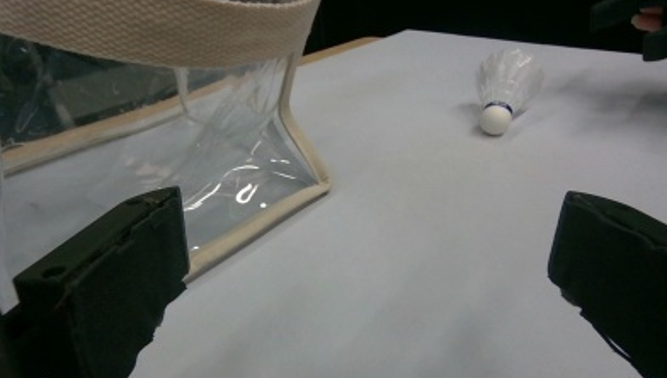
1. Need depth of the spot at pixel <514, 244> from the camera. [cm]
21.8 cm
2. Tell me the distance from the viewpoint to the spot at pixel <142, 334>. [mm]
72 mm
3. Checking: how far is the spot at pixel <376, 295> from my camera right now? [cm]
19.2 cm
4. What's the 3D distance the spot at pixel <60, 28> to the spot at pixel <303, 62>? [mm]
459 mm
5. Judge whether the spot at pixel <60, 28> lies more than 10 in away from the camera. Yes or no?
no
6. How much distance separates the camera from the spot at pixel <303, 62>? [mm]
562 mm
